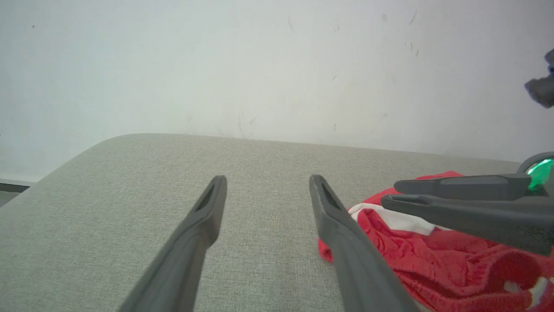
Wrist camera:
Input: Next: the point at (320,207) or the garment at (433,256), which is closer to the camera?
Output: The point at (320,207).
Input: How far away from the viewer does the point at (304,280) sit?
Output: 19.8 centimeters.
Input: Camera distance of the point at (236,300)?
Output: 18.1 centimeters.
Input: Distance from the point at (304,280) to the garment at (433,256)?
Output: 12.3 centimeters.
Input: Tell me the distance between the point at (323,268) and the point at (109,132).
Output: 73.1 centimeters.
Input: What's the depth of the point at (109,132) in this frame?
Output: 63.5 centimeters.
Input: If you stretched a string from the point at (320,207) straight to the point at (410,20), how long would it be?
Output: 56.4 centimeters.
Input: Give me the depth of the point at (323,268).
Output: 20.8 centimeters.
